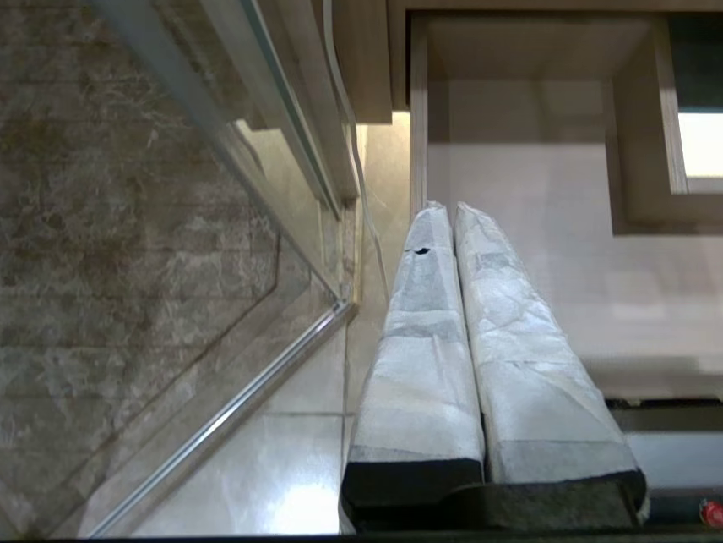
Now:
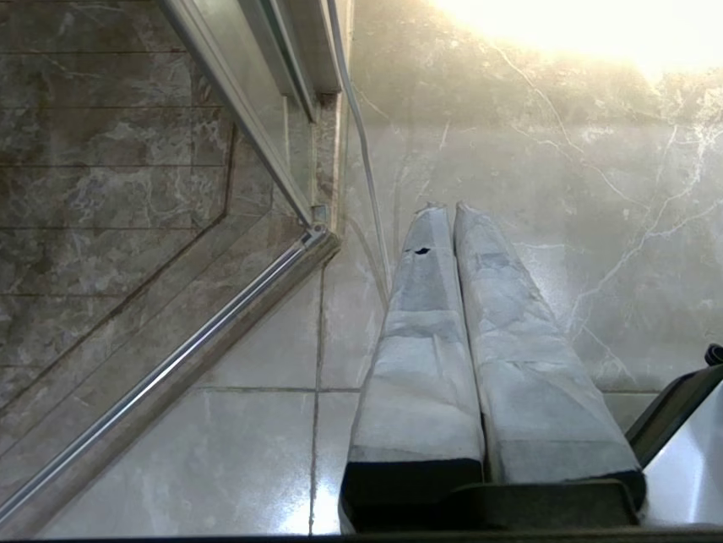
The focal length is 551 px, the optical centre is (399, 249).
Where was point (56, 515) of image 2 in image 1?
[162, 502]
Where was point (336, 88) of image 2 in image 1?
[356, 194]
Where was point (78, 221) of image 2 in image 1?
[169, 291]
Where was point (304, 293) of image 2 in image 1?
[334, 345]
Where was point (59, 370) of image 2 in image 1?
[159, 400]
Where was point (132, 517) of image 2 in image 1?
[215, 504]
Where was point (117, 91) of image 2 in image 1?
[193, 192]
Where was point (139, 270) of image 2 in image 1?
[215, 328]
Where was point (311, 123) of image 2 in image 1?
[338, 221]
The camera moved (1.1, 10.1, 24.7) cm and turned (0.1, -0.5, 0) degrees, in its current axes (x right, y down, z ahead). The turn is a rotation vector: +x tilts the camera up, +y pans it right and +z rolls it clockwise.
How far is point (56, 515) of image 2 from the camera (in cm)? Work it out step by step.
Same point in image 1: (162, 502)
Lens distortion: small
Corrected for the turn = (162, 502) rotated by (-0.1, 0.5, 0) degrees = (167, 502)
Disparity in x = 167 - 56 = 111 px
Pixels from centre = 167 - 399 = -232 px
Depth = (focal length * move right - pixels from centre * move ahead) / disparity = (551 * 1.1 - (-232) * 24.7) / 111 = (606.1 - (-5730.4)) / 111 = 6336.5 / 111 = 57.1 cm
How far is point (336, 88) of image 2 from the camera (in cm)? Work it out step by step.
Same point in image 1: (356, 194)
Lens distortion: small
Corrected for the turn = (356, 194) rotated by (-0.1, 0.5, 0) degrees = (361, 195)
Disparity in y = 195 - 88 = 107 px
Pixels from centre = 195 - 249 = -54 px
Depth = (focal length * move down - pixels from centre * move ahead) / disparity = (551 * 10.1 - (-54) * 24.7) / 107 = (5565.1 - (-1333.8)) / 107 = 6898.9 / 107 = 64.5 cm
